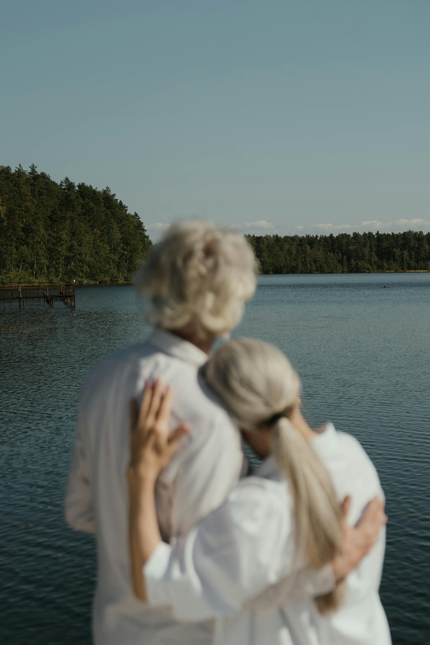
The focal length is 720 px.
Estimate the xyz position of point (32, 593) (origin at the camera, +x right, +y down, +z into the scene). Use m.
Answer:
(-2.51, 3.73, 9.80)

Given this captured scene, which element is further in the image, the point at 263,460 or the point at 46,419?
the point at 46,419

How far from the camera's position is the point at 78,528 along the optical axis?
2472 mm

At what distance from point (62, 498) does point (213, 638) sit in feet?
39.3

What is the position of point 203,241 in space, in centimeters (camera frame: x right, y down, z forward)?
(-4, -25, 228)

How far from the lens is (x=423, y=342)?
40.0 metres

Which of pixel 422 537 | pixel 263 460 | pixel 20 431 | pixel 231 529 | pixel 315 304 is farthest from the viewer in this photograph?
pixel 315 304

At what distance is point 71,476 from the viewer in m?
2.63

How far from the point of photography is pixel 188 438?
7.12 feet

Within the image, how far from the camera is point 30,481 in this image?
48.9ft

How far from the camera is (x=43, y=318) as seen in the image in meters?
63.2

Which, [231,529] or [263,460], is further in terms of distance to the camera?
[263,460]

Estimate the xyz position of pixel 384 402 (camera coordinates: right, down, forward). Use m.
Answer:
(5.25, 2.48, 22.11)

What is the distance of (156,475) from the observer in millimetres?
2220

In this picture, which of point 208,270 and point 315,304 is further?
point 315,304

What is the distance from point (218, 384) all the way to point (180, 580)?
61 centimetres

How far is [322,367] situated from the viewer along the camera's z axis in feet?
99.5

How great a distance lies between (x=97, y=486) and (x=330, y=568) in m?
0.82

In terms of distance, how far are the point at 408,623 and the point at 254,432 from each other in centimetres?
759

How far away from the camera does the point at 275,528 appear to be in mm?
2159

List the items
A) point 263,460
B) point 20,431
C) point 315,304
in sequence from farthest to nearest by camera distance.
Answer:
1. point 315,304
2. point 20,431
3. point 263,460

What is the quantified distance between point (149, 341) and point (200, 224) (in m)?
0.42

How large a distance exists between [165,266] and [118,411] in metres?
0.49
